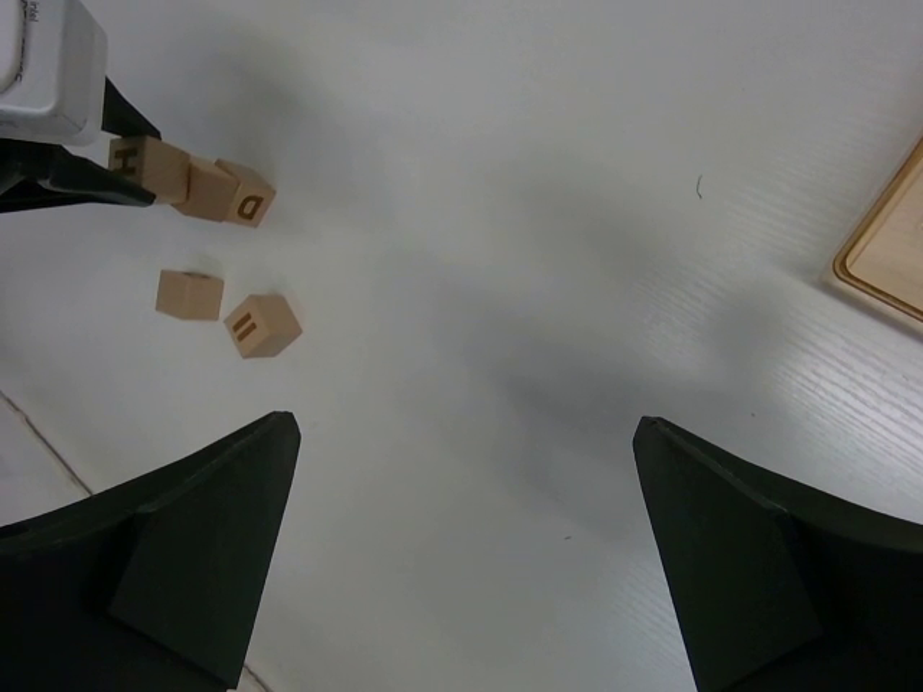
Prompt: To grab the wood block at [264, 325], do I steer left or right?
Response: Left

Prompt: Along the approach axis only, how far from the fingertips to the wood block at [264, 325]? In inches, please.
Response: Around 6.4 in

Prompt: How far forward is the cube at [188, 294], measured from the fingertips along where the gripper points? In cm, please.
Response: Around 20.0 cm

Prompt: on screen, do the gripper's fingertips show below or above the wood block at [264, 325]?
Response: Below

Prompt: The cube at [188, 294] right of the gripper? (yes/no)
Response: No

